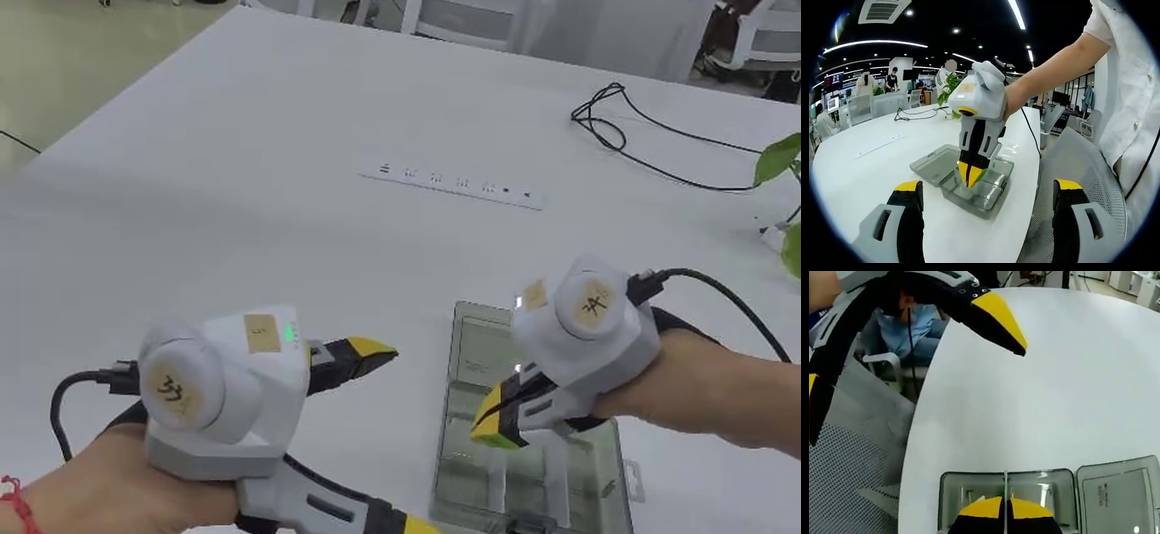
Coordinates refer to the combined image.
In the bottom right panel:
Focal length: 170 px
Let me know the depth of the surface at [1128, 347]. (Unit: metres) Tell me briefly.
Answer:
In camera coordinates, the surface at [1128, 347] has a depth of 0.269 metres.
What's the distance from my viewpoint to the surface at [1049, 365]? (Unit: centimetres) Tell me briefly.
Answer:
The distance between the lens and the surface at [1049, 365] is 26.1 centimetres.
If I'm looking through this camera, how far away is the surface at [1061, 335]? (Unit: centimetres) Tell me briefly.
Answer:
The estimated depth of the surface at [1061, 335] from the camera is 30.8 centimetres.
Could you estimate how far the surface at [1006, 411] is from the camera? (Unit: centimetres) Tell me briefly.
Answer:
From the lens, the surface at [1006, 411] is about 22.2 centimetres away.
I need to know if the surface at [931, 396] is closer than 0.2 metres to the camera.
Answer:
No.
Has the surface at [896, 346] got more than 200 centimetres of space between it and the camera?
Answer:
No.
